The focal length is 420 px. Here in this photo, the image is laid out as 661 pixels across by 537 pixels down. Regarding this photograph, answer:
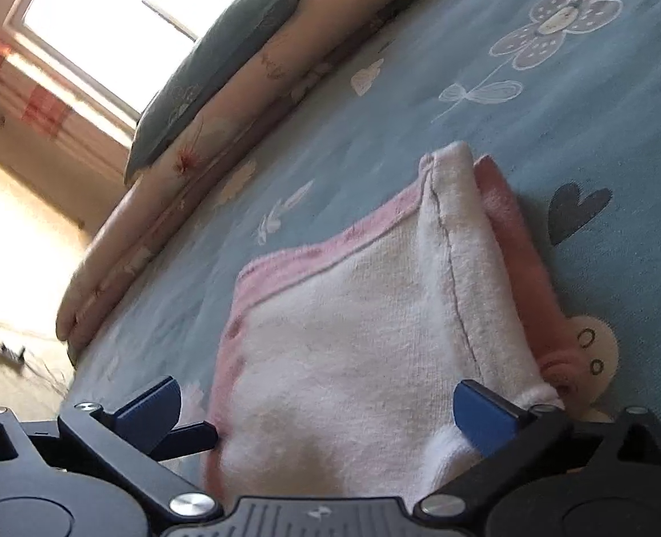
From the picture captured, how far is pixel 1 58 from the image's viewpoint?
6.269 feet

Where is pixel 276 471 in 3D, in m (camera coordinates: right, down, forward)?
(-0.026, 0.100, 0.192)

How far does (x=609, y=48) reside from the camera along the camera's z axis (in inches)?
9.00

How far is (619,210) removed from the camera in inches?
6.64

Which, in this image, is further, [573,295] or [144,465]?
[573,295]

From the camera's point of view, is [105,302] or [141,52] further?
[141,52]

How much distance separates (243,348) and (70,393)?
119.8 centimetres

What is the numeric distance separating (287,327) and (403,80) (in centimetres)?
39.4

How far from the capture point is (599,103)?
21.4cm

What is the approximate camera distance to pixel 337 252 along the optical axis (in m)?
0.281

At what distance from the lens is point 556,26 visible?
30.4 centimetres

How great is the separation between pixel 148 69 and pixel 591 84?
2753mm

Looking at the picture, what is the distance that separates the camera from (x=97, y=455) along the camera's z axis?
2.62 inches

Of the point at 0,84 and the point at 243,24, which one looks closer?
the point at 243,24

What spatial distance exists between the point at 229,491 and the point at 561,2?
1.638 feet

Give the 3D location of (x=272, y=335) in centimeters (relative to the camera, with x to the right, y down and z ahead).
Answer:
(-3.7, 4.3, 26.6)

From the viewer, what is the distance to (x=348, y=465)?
165 mm

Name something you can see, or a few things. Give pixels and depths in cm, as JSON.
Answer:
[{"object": "long floral pillow", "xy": [277, 80], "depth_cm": 88.3}, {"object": "grey-green cushion", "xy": [220, 63], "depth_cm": 91.6}, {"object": "folded pink-and-white garment", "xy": [357, 343], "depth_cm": 21.1}, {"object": "blue flowered bedspread", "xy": [648, 165], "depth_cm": 16.4}]
